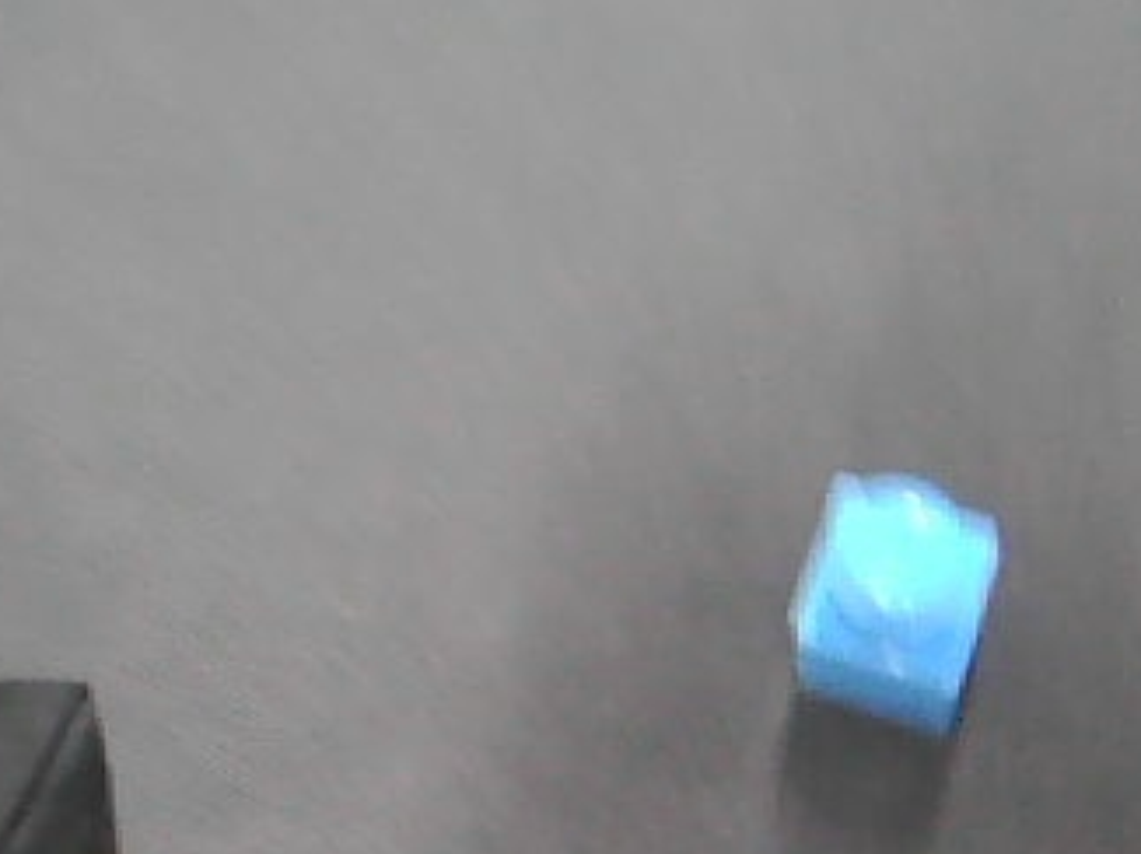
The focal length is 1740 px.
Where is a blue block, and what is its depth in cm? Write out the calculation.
Location: (890, 607)
Edge pixels: (807, 568), (981, 624)
Span in pixels = √((981 - 807)² + (624 - 568)²) = 183 px
Actual span ≈ 3.1 cm
Depth = focal length · actual span / span in pixels = 1740 · 3.1 / 183 = 29.5 cm
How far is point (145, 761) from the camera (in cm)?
34.7
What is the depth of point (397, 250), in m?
0.389
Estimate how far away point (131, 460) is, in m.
0.373
